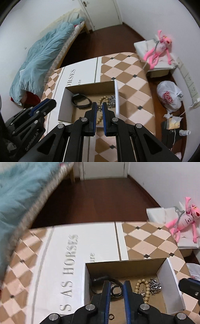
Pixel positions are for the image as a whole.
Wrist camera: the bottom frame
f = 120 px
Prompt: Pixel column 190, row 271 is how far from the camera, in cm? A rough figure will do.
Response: about 60 cm

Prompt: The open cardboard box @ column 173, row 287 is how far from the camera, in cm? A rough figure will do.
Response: about 19 cm

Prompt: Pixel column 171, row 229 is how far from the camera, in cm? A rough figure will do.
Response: about 75 cm

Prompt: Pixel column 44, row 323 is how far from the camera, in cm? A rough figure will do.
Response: about 5 cm

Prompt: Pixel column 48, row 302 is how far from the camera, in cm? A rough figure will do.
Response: about 24 cm

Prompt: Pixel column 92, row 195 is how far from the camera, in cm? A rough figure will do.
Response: about 160 cm

